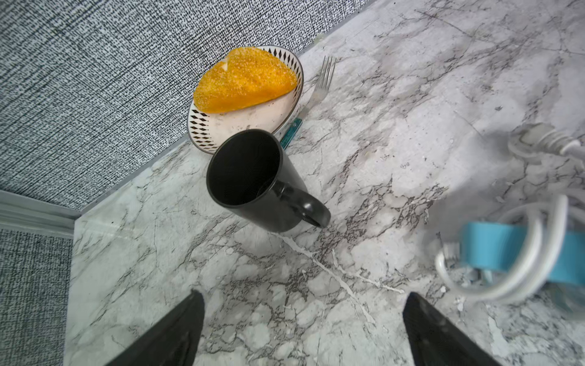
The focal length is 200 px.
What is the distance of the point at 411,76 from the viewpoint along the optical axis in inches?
11.21

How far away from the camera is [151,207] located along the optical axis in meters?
0.34

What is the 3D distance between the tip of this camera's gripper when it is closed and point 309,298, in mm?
139

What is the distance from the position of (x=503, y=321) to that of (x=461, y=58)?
28.8cm

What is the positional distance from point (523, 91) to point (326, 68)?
24.9cm

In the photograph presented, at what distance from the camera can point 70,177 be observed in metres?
0.38

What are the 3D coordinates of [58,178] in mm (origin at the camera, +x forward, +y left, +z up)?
(377, 444, 14)

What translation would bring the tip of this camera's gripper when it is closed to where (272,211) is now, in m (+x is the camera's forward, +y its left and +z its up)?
(0.105, 0.026, 0.027)

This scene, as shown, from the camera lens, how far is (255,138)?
0.687ft

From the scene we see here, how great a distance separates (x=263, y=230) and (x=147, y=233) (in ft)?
0.67

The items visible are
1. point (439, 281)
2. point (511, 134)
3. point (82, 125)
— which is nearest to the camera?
point (439, 281)

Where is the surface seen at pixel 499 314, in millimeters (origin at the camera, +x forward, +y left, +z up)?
(172, -169, -101)

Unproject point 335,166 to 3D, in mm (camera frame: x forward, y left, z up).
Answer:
(268, -49, 24)

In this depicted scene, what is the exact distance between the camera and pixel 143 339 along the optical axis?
0.07 metres

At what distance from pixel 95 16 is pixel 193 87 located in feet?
0.44

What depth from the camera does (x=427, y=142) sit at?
0.24m

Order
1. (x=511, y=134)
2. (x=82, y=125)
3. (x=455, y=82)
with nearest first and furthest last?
(x=511, y=134)
(x=455, y=82)
(x=82, y=125)

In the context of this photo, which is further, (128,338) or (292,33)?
(292,33)

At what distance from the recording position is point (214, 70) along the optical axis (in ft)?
0.96

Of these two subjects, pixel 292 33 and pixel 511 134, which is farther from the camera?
pixel 292 33

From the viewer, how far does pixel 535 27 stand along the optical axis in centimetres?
25.6

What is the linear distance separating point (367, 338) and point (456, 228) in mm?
133

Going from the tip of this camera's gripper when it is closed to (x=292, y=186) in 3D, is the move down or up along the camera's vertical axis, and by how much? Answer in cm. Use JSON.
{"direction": "up", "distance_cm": 5.0}

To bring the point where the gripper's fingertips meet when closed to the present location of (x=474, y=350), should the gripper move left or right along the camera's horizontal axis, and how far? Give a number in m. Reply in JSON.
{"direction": "right", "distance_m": 0.049}

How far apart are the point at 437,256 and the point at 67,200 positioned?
63.1 cm

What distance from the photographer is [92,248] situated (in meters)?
0.35

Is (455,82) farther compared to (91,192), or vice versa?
(91,192)
